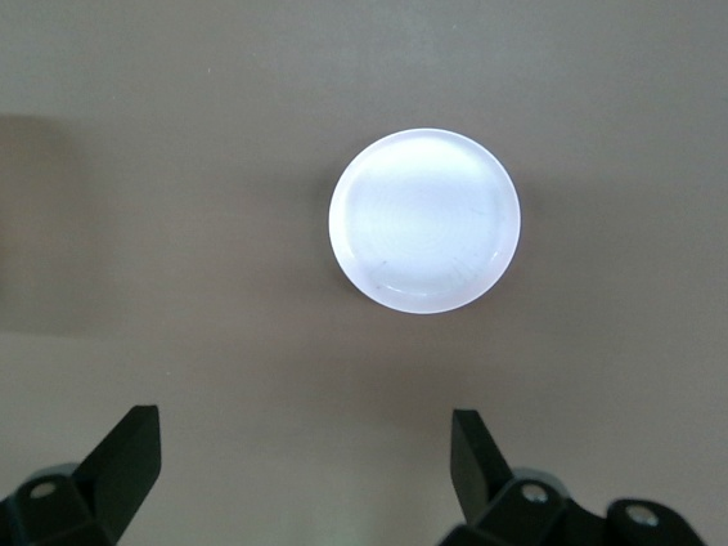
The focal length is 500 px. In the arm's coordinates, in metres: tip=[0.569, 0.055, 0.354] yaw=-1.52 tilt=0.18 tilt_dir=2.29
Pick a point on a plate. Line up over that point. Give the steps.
Plate: at (423, 214)
Where the gripper would land: (378, 218)
Gap right in the image ≈ 0.045 m
Gap up in the image ≈ 0.005 m
Image right, in the arm's axes = (cos(yaw), sin(yaw)) = (cos(-1.52), sin(-1.52)) = (0.051, -0.999)
Image up, in the arm's axes = (-sin(yaw), cos(yaw)) = (0.999, 0.051)
Move = gap right · image right + gap up · image up = 0.045 · (0.051, -0.999) + 0.005 · (0.999, 0.051) = (0.007, -0.045) m
Goal = tip + move = (0.569, 0.055) + (0.007, -0.045) = (0.576, 0.010) m
Distance to move = √(0.007² + (-0.045)²) = 0.046 m
Lined up already (within 0.02 m)? 0.046 ≥ 0.02, so no
